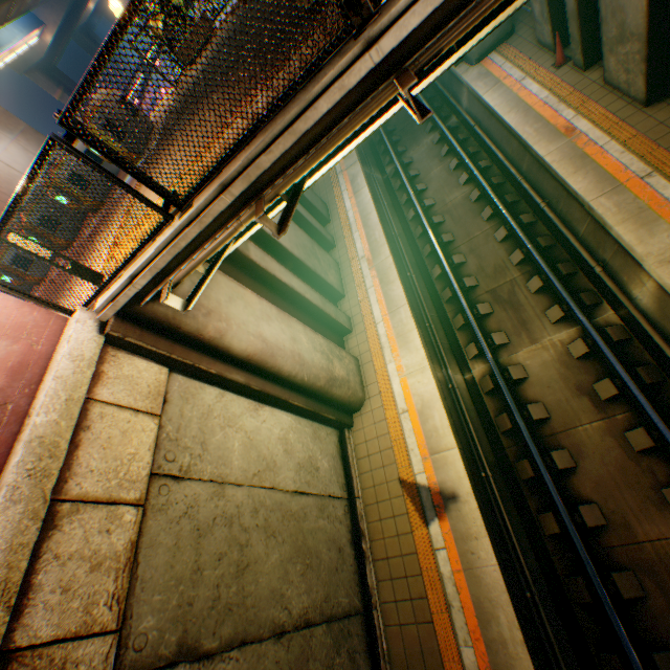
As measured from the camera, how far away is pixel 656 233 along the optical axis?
6262mm

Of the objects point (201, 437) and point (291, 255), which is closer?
point (201, 437)

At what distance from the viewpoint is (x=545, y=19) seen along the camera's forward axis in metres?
9.04

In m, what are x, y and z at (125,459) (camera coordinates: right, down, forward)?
(-2.70, 1.60, 4.31)

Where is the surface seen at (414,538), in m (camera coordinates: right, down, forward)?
(1.58, 4.06, 6.68)

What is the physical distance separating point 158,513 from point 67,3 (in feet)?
155

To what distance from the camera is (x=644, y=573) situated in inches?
216

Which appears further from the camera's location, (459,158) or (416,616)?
(459,158)

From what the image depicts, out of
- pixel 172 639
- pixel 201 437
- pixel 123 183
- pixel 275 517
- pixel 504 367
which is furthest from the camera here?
pixel 504 367

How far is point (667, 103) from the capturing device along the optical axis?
23.3 ft

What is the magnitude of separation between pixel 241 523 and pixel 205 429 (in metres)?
1.57

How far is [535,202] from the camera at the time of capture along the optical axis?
31.7 feet

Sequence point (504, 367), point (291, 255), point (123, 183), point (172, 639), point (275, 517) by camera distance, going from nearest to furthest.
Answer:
point (123, 183) → point (172, 639) → point (275, 517) → point (504, 367) → point (291, 255)

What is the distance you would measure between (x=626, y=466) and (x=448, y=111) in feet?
44.8

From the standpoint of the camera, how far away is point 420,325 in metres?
9.32

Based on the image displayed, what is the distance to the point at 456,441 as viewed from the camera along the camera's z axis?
7.09m

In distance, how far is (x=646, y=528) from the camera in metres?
5.67

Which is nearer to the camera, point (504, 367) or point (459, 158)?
point (504, 367)

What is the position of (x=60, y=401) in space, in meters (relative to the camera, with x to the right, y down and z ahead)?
(-3.19, 0.77, 3.89)

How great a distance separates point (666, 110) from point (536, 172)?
2605mm

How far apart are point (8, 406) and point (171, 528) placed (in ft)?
7.86

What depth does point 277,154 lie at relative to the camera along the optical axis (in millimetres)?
3236

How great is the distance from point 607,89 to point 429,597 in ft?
39.2
